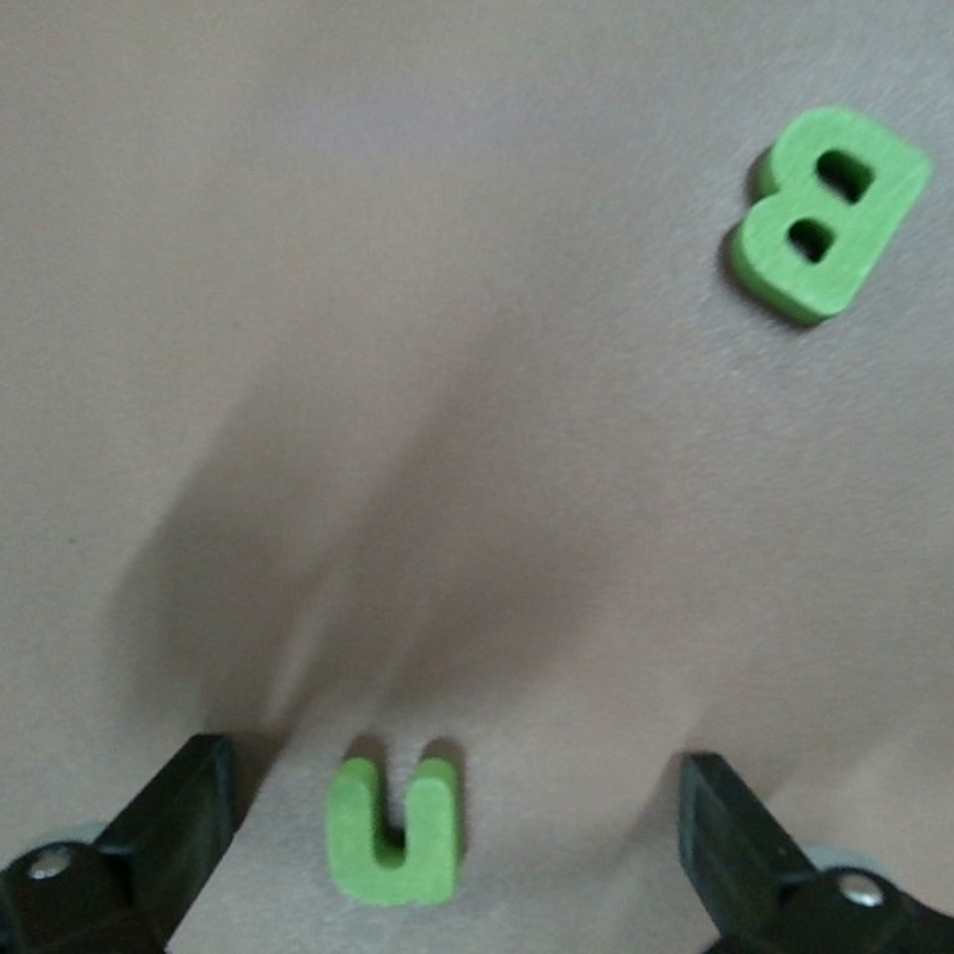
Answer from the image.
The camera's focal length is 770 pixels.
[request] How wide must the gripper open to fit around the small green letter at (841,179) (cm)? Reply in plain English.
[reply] The real width of the small green letter at (841,179) is roughly 2.4 cm.
